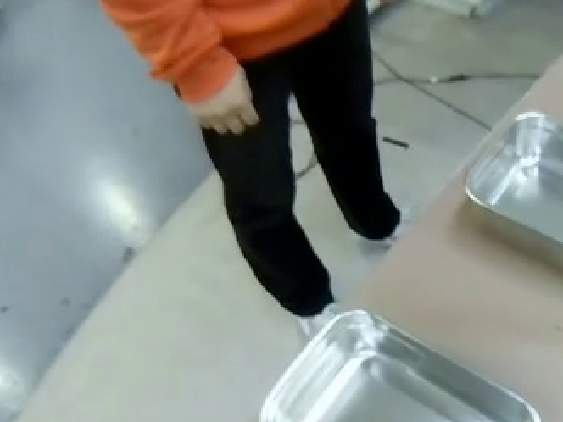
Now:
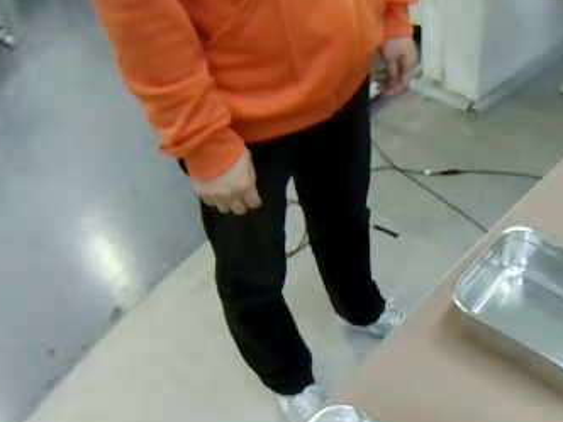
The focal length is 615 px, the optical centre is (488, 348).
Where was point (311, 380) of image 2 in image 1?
[330, 299]
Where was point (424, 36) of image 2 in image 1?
out of view
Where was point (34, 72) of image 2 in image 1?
[23, 30]
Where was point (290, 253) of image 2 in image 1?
[299, 173]
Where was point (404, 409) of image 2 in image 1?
[422, 310]
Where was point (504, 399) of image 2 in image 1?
[527, 292]
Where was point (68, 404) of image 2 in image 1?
[88, 350]
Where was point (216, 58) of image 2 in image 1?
out of view
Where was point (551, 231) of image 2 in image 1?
out of view
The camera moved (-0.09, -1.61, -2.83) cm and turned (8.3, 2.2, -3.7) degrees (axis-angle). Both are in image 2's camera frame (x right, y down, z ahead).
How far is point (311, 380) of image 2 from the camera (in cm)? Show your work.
Same point in image 1: (330, 299)
Lens distortion: small
Without the rotation = (330, 299) rotated by (-8.3, -2.2, 3.7) degrees = (306, 377)
Disparity in x = 306 - 311 = -5 px, too small to triangulate
Estimated depth ≈ 148.1 cm
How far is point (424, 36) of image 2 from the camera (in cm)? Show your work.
Same point in image 1: out of view, so can't triangulate
Estimated depth ≈ 210.0 cm
